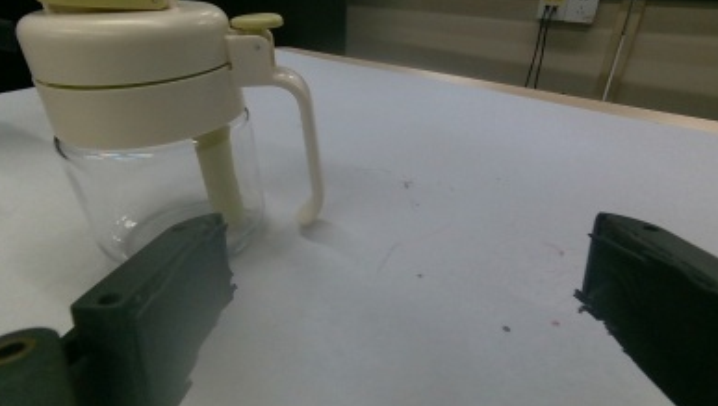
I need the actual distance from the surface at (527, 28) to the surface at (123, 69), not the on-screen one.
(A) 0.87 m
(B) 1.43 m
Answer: (B) 1.43 m
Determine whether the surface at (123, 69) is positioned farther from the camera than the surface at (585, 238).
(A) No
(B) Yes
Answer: (A) No
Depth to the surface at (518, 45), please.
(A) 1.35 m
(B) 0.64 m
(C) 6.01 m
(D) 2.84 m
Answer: (A) 1.35 m
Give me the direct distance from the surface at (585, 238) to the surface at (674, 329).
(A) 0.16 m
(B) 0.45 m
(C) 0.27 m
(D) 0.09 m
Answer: (A) 0.16 m
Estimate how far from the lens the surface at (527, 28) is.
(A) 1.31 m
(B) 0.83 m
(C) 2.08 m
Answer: (A) 1.31 m
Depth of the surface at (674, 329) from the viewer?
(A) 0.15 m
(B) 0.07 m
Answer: (B) 0.07 m
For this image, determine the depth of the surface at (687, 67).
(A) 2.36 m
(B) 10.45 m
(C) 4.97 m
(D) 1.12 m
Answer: (D) 1.12 m
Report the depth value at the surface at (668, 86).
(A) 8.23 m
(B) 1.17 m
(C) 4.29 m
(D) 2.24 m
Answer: (B) 1.17 m
